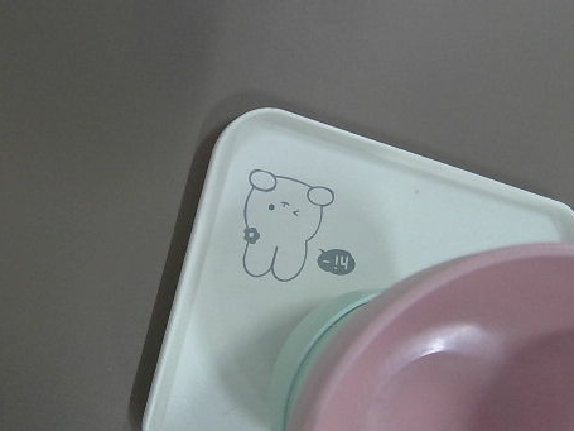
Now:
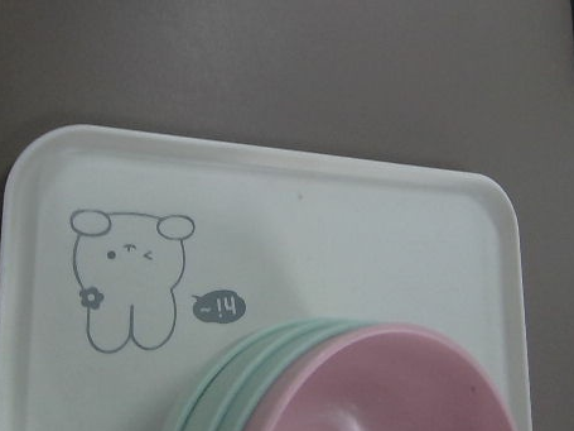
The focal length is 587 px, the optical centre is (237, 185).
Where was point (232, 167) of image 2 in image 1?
[372, 158]
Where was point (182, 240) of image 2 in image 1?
[322, 207]
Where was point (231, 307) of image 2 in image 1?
[344, 264]
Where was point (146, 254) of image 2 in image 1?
[295, 212]
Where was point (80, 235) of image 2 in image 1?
[253, 188]
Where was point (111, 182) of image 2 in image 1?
[283, 153]
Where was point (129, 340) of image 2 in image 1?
[269, 271]
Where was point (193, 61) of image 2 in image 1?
[364, 66]
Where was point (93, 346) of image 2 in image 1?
[245, 270]
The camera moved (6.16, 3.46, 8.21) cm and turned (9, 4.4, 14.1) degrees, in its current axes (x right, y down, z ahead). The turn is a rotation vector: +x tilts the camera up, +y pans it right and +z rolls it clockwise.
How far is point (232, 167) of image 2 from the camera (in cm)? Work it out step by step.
In image 1: (372, 158)
Lens distortion: small
Corrected for the turn = (372, 158) rotated by (-9, -4.4, -14.1) degrees = (327, 223)
Shift in x = 327 − 232 = 95 px
Pixels from centre = 327 − 237 = 90 px
Depth = (focal length × move right − pixels from centre × move ahead) / shift = (587 × 6.16 − 90 × 8.21) / 95 = (3615.92 − 738.9) / 95 = 2877.02 / 95 = 30.3 cm
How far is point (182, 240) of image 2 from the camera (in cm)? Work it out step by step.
In image 1: (322, 207)
Lens distortion: small
Corrected for the turn = (322, 207) rotated by (-9, -4.4, -14.1) degrees = (292, 283)
Shift in x = 292 − 182 = 110 px
Pixels from centre = 292 − 237 = 55 px
Depth = (focal length × move right − pixels from centre × move ahead) / shift = (587 × 6.16 − 55 × 8.21) / 110 = (3615.92 − 451.55) / 110 = 3164.37 / 110 = 28.8 cm
